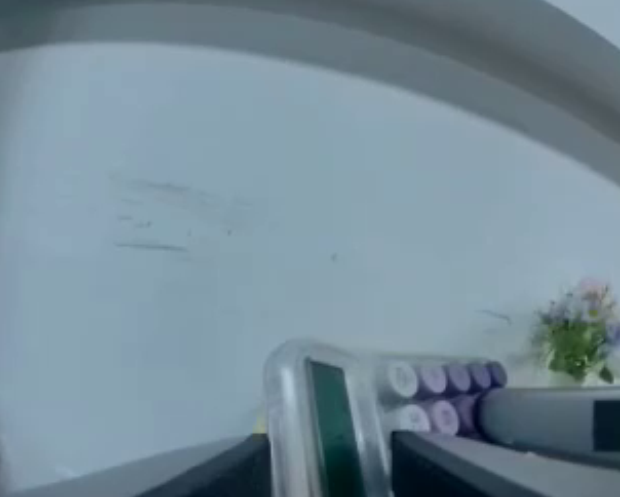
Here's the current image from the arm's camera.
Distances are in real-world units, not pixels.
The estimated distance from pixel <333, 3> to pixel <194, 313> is 590 mm.
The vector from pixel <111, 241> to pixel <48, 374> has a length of 315 mm.
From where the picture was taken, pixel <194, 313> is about 484 mm away.
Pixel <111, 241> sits 485 mm from the camera.
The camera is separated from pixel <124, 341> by 483 mm.
